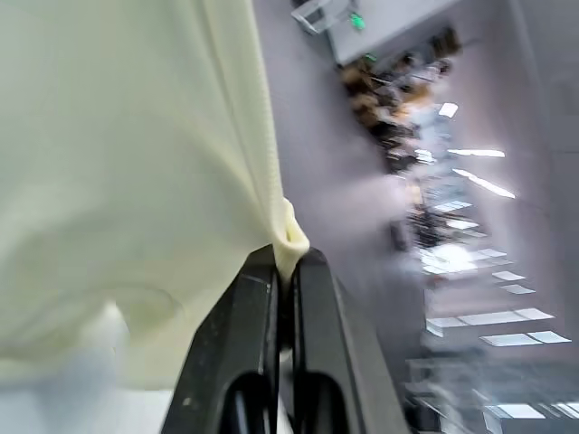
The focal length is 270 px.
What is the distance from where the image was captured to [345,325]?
0.198 ft

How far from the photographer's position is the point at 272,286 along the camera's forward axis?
6.9cm

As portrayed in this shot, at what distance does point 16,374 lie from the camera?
16.4cm

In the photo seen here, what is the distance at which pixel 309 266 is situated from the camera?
0.234 ft

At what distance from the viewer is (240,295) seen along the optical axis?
6.6 centimetres

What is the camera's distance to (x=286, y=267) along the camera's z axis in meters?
0.074

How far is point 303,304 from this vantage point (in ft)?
0.208

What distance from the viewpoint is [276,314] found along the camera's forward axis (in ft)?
0.211
